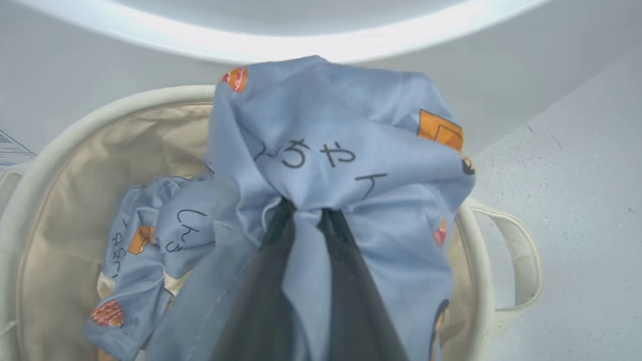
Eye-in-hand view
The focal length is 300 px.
In this image, the depth of pixel x=544, y=156 is roughly 60.5 centimeters.
From the viewpoint of this photo, pixel x=466, y=339 is 21.1 centimeters away.
Of pixel x=30, y=235 and pixel x=465, y=298, the more remote from the camera is pixel x=465, y=298.
The camera's distance to pixel x=469, y=288 comes out to 22.8 centimeters.
Of pixel x=486, y=123 and pixel x=200, y=101, the more distant from the viewpoint is pixel x=486, y=123.
A straight line from pixel x=465, y=298 to pixel x=30, y=235 would be 27.9 centimeters long.
